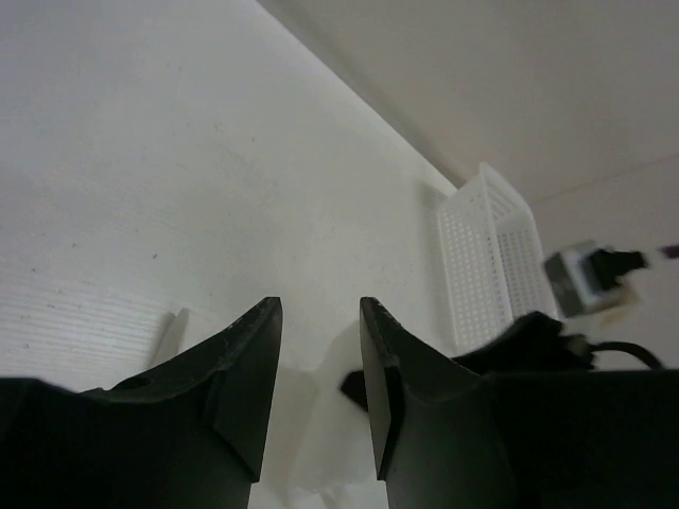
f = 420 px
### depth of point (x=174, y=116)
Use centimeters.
Maybe 36.0cm.

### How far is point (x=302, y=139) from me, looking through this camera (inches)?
Approximately 19.4in.

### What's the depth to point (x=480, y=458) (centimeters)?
That's 4.0cm.

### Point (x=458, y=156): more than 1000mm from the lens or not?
no

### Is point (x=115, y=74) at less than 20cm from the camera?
no

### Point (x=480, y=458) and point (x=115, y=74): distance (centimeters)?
Looks like 38.2cm.

